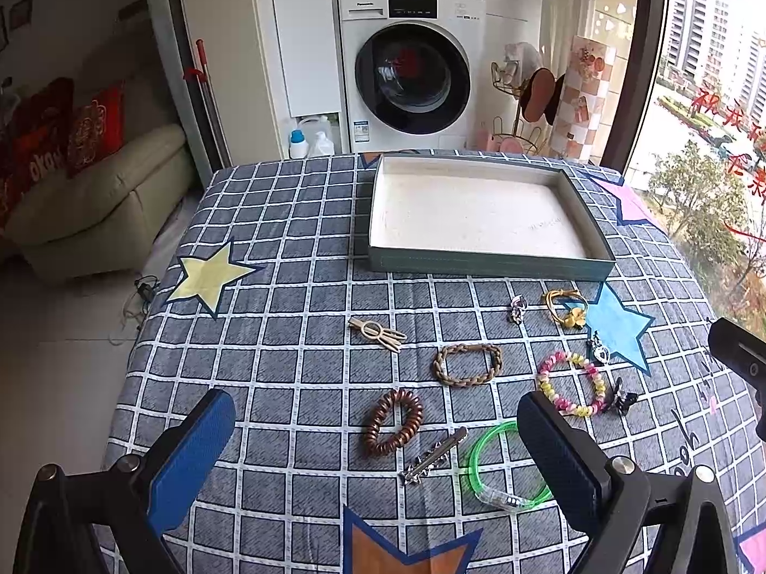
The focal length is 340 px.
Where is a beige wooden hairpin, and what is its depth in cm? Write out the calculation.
Position in the image: (390, 339)
Endpoints: (350, 319), (402, 344)
Span in pixels = √((402 - 350)² + (344 - 319)²) = 58 px
Actual span ≈ 5.4 cm
Distance = focal length · actual span / span in pixels = 340 · 5.4 / 58 = 31.7 cm
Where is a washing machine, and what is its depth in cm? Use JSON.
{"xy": [411, 44], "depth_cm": 102.4}
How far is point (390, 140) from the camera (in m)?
1.472
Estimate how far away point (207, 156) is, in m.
1.159
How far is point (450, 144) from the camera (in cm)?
149.2
